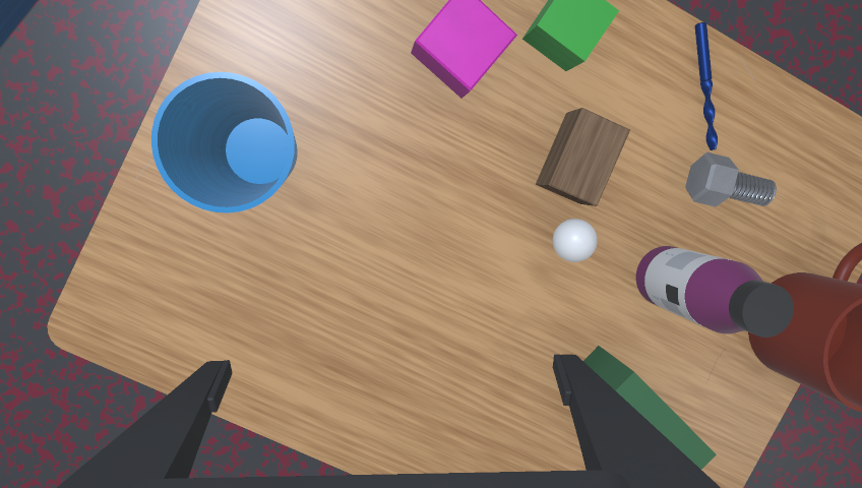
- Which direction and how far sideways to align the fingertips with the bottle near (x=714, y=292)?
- 18.0 cm right, roughly.
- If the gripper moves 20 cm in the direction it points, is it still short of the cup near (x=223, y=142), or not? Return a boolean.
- true
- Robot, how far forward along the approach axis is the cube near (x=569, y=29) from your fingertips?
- About 26.7 cm.
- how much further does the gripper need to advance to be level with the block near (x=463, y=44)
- 25.6 cm forward.
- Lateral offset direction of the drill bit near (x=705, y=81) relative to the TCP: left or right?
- Right!
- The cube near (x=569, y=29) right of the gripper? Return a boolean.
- true
